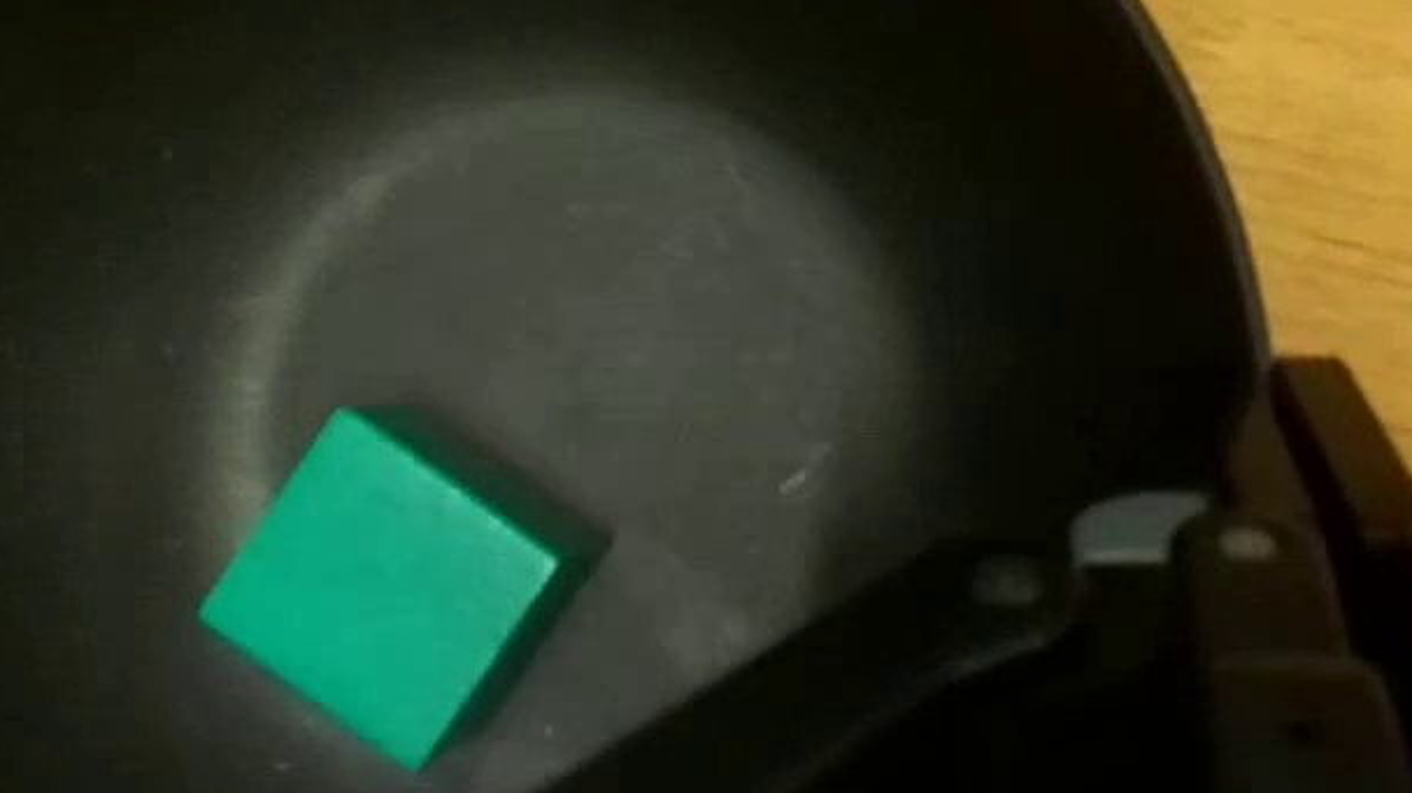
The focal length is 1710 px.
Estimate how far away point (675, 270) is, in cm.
22.2
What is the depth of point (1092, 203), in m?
0.184
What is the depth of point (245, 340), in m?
0.216
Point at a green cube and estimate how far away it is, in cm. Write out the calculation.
Position in the image: (384, 587)
Edges: (277, 495), (521, 665)
Size in the image = √((521 − 277)² + (665 − 495)²) = 297 px
Actual size ≈ 3.6 cm
Distance from the camera = focal length × actual size ÷ size in the image = 1710 × 3.6 ÷ 297 = 20.7 cm
